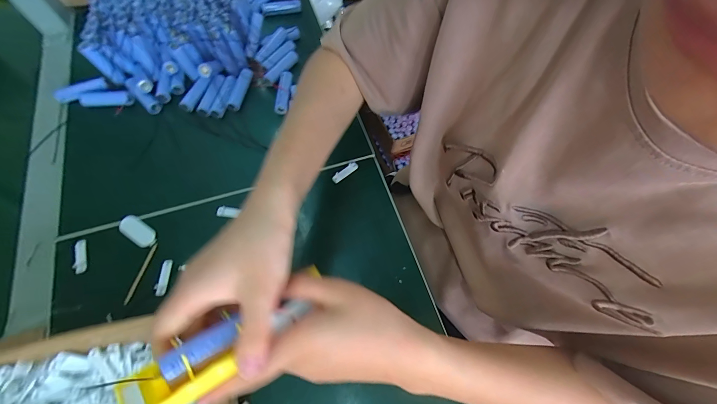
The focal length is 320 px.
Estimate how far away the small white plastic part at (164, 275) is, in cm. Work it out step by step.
Edges: (170, 259), (157, 296)
Physical span ≈ 4.5 cm
Apparent span = sqrt((170 - 157)^2 + (296 - 259)^2) = 39 px
Depth = focal length * physical span / apparent span = 320 * 4.5 / 39 = 36.9 cm
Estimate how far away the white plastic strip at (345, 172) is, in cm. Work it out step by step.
Edges: (333, 181), (357, 163)
Physical span ≈ 3.9 cm
Apparent span = sqrt((357 - 333)^2 + (181 - 163)^2) = 30 px
Depth = focal length * physical span / apparent span = 320 * 3.9 / 30 = 41.6 cm
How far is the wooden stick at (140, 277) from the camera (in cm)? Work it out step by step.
Edges: (156, 243), (124, 305)
Physical span ≈ 8.0 cm
Apparent span = sqrt((156 - 124)^2 + (305 - 243)^2) = 70 px
Depth = focal length * physical span / apparent span = 320 * 8.0 / 70 = 36.6 cm
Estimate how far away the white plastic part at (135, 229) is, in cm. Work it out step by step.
Edges: (122, 219), (153, 244)
Physical span ≈ 4.8 cm
Apparent span = sqrt((153 - 122)^2 + (244 - 219)^2) = 40 px
Depth = focal length * physical span / apparent span = 320 * 4.8 / 40 = 38.4 cm
